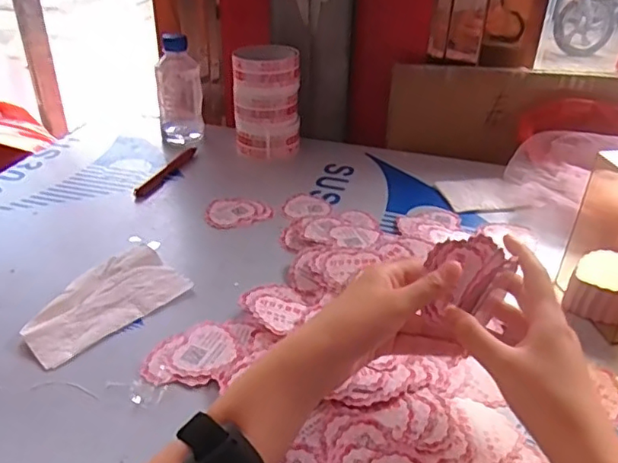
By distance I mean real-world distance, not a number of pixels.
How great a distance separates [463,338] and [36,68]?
2178 mm

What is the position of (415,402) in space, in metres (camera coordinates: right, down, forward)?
(0.080, 0.127, 0.421)

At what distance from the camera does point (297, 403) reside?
13.68 inches

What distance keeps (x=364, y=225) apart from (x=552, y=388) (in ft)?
1.062

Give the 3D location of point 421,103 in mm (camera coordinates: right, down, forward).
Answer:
(158, -180, 796)

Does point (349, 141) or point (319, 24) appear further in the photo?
point (349, 141)

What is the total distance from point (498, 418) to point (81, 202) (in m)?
0.507

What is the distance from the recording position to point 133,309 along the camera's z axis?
0.497 meters

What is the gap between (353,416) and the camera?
1.319ft

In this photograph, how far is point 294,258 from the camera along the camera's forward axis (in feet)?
1.851

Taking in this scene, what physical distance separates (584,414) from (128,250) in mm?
420

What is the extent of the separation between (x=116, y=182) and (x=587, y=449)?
1.933 ft

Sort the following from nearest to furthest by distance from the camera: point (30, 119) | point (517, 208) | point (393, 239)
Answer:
point (393, 239)
point (517, 208)
point (30, 119)

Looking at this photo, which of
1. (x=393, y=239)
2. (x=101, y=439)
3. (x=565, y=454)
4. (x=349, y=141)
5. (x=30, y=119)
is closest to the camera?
(x=565, y=454)

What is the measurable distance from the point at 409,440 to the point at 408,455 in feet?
0.046

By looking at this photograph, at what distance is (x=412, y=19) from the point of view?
763 millimetres

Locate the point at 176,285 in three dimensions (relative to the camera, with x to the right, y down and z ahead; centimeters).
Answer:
(-12.2, 5.0, 52.3)

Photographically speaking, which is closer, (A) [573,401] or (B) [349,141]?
(A) [573,401]

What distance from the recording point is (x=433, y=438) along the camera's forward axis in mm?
396

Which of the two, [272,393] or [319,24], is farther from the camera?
[319,24]

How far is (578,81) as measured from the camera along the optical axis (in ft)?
2.499

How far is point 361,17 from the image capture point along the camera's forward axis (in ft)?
2.505

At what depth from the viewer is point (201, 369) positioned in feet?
1.443
